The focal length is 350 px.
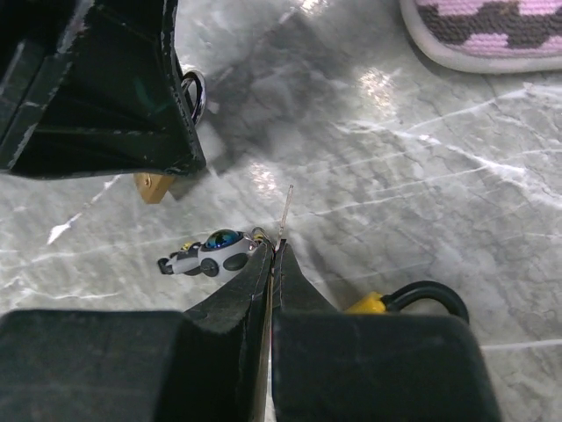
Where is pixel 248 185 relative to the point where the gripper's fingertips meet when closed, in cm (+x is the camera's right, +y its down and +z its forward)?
(-1.5, -3.1, 3.0)

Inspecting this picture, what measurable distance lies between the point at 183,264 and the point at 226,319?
0.331ft

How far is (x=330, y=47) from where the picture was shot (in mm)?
158

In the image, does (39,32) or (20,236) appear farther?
(20,236)

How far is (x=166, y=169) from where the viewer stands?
15.4 centimetres

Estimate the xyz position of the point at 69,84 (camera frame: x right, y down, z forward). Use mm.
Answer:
(-63, -36, 99)

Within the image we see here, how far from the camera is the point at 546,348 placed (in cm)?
14.8

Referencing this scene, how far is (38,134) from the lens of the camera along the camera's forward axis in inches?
4.13

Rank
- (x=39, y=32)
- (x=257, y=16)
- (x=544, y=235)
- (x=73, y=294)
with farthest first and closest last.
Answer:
(x=73, y=294) > (x=257, y=16) > (x=544, y=235) > (x=39, y=32)

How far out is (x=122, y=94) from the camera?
110 mm

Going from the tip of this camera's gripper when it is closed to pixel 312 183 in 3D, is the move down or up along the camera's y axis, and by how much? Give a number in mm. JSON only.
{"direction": "up", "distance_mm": 31}

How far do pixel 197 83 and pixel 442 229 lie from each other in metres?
0.135

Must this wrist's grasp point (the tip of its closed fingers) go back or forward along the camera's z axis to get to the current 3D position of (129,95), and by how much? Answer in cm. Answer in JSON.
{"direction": "back", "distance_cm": 3.8}

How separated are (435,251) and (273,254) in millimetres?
78

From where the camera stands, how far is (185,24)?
0.586ft

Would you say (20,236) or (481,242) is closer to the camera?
(481,242)

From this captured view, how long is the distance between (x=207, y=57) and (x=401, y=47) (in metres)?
0.095

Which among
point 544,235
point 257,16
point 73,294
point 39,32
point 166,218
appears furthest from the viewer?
point 73,294

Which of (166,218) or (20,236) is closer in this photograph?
(166,218)

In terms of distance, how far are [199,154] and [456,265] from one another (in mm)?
126

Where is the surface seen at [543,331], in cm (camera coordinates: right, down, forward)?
(11.0, 5.3, 14.7)

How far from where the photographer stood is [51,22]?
0.074 m

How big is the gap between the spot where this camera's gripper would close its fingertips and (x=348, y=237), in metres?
0.039

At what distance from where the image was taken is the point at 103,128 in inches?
4.44

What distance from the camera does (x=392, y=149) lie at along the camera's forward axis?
0.156 m

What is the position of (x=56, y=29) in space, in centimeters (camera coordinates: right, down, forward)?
(-5.0, -3.9, 7.5)

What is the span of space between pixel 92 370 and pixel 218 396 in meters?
0.025
